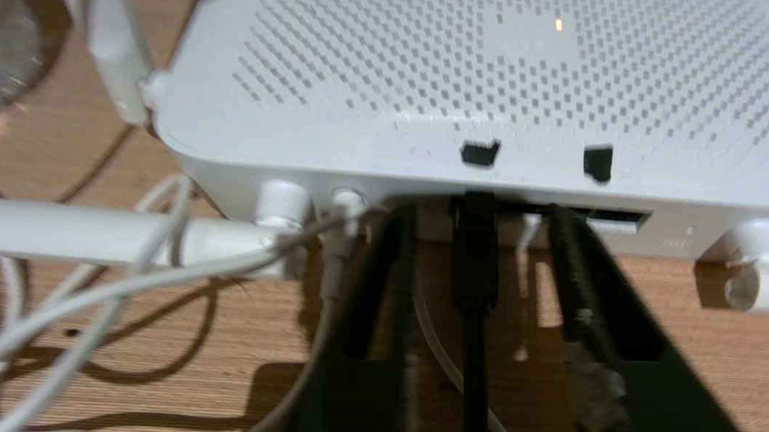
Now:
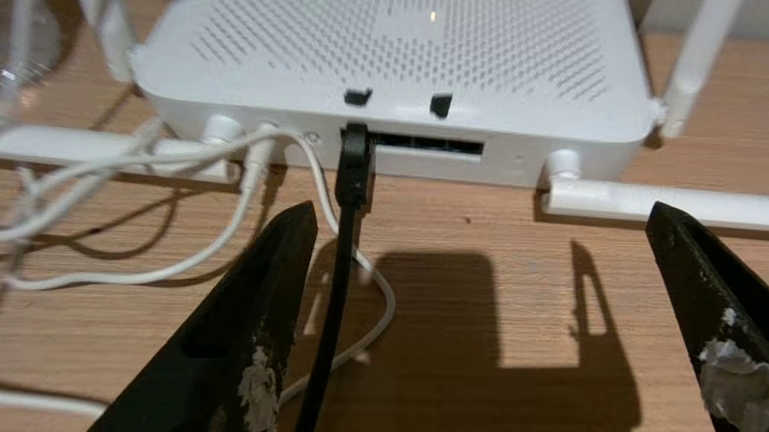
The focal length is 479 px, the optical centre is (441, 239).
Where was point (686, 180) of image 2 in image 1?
out of view
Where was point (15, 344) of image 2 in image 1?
out of view
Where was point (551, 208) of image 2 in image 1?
[753, 307]
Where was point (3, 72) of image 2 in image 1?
out of view
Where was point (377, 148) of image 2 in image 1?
[496, 218]
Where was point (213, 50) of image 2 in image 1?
[266, 82]
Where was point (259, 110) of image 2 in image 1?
[339, 174]
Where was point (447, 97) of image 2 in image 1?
[605, 150]
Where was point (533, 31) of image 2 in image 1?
[695, 46]
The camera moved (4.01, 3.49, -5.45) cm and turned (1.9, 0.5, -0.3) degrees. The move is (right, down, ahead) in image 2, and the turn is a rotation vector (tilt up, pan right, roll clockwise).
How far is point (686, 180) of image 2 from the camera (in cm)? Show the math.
Same point in image 1: out of view, so can't triangulate
Depth ≈ 21.9 cm
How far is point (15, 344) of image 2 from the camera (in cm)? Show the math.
Same point in image 1: out of view, so can't triangulate
Depth ≈ 15.8 cm
